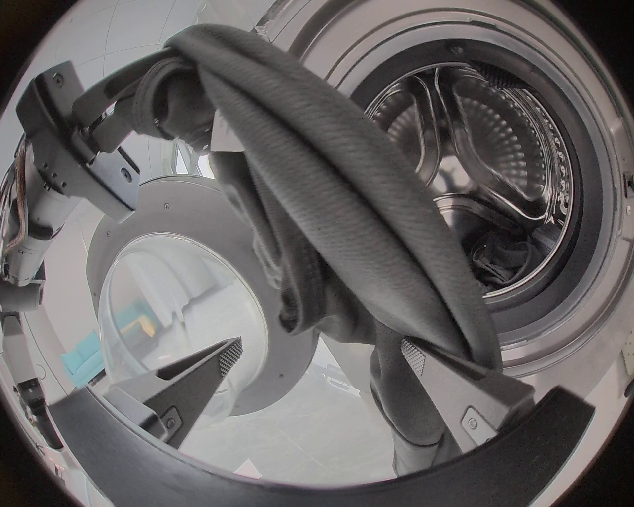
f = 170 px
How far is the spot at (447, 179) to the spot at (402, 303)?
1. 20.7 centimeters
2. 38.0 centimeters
2
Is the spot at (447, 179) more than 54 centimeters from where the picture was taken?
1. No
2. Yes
1
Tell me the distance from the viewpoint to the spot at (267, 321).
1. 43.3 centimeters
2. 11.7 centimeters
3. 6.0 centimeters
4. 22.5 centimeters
4
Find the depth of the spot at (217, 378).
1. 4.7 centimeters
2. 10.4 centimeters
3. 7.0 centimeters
3
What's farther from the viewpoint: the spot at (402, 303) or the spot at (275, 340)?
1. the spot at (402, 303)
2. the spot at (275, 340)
2
